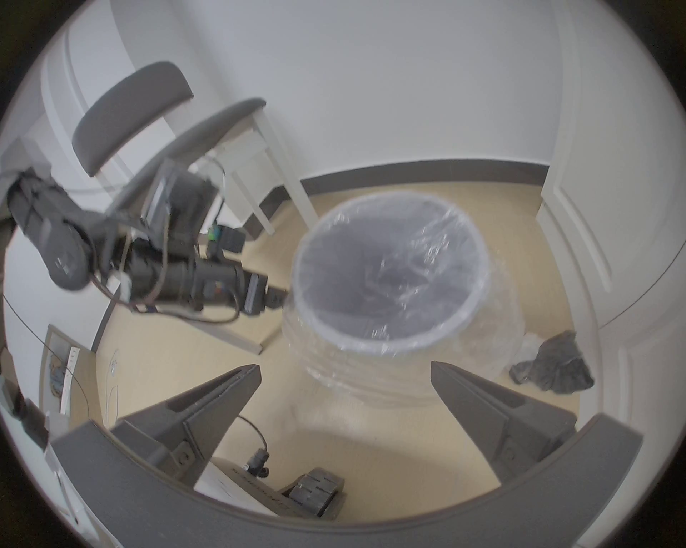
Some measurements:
Prompt: Find the depth of the point at (281, 244). Round it.
Response: ~27 in

Prompt: Find the depth of the point at (281, 227). Round it.
Response: ~30 in

Prompt: Find the depth of the point at (477, 331). Round it.
Response: ~12 in

Prompt: Find the depth of the point at (305, 107). Round it.
Response: ~20 in

Prompt: Find the depth of the point at (382, 384). Round it.
Response: ~13 in

Prompt: Find the depth of the point at (276, 412). Round it.
Response: ~14 in

Prompt: How far is the point at (338, 358) from me, looking through this camera? Round it.
Response: ~15 in

